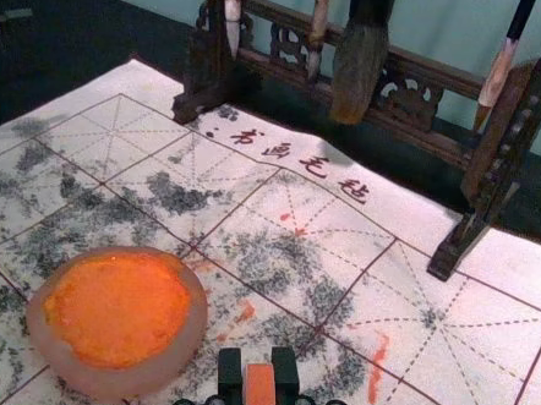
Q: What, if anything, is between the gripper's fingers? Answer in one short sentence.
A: A small orange object is between the gripper's two black fingers.
Q: is the point at (x=125, y=115) more distant from the lens than the point at (x=134, y=195)
(yes/no)
A: Yes
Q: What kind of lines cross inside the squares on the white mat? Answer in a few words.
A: Dashed lines
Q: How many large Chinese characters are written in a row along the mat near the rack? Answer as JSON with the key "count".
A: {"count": 4}
Q: Between the spot at (x=261, y=388) and the ink dish at (x=121, y=318), what's closest to the camera? Answer in a sentence.
A: Of the spot at (x=261, y=388) and the ink dish at (x=121, y=318), the one in front from the camera's view is the spot at (x=261, y=388).
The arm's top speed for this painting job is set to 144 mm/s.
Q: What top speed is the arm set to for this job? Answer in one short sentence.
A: The arm's top speed is set to 144 mm/s.
